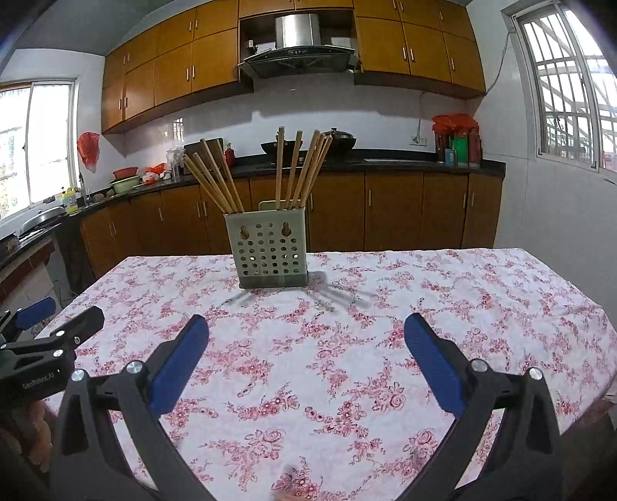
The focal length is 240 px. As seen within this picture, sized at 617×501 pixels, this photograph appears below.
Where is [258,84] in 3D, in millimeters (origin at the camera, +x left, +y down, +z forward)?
(434, -1505, 1716)

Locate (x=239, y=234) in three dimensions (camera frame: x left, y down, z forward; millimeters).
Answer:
(113, -29, 386)

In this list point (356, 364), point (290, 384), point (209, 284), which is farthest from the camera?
point (209, 284)

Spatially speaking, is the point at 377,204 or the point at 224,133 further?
the point at 224,133

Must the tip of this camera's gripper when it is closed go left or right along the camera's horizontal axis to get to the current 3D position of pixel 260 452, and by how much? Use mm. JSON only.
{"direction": "left", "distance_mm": 44}

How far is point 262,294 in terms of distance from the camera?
0.41m

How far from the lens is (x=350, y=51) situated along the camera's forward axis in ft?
3.97

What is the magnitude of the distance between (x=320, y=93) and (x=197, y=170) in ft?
6.33

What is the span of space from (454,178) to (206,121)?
2.19 meters

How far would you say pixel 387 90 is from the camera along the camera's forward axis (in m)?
1.67

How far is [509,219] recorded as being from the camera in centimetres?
132.4

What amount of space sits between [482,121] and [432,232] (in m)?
1.21

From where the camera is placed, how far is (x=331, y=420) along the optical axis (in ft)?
0.62

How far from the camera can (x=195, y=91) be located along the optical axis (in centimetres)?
141.7

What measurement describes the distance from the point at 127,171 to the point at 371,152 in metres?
2.40

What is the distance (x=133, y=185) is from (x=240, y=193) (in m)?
1.37

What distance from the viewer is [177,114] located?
183.7cm

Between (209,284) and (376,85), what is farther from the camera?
(376,85)

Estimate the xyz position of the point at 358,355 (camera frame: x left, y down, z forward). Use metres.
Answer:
(-0.065, 0.130, 0.270)

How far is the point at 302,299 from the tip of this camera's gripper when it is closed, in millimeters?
266

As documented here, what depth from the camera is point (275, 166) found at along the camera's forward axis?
5.193 feet

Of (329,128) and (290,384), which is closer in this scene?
(290,384)

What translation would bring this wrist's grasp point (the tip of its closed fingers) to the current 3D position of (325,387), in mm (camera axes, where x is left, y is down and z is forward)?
(-19, 113, 100)

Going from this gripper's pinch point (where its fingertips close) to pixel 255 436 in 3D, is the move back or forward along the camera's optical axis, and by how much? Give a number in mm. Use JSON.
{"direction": "forward", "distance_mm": 45}

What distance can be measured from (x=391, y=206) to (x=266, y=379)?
149.5 centimetres

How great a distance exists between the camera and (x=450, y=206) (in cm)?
148.0

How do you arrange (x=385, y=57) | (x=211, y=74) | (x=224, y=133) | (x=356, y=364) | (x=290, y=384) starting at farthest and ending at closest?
(x=224, y=133)
(x=211, y=74)
(x=385, y=57)
(x=356, y=364)
(x=290, y=384)
